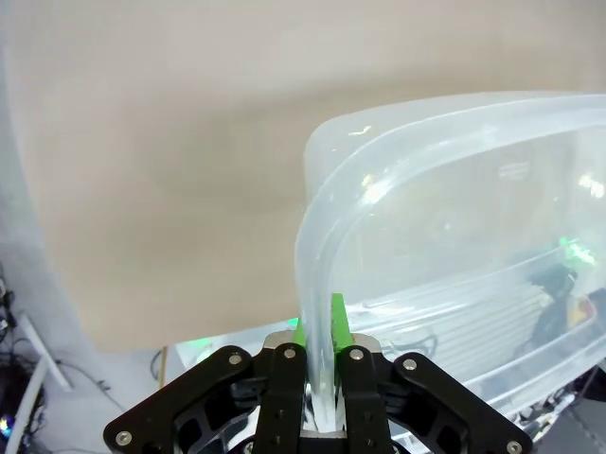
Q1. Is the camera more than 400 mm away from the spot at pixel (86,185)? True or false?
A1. false

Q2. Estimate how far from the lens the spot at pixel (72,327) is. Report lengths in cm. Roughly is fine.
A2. about 120 cm

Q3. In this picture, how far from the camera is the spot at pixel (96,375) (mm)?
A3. about 1318 mm

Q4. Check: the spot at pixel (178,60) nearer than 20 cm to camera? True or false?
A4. false

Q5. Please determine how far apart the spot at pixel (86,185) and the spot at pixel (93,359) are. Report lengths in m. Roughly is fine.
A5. about 1.42 m

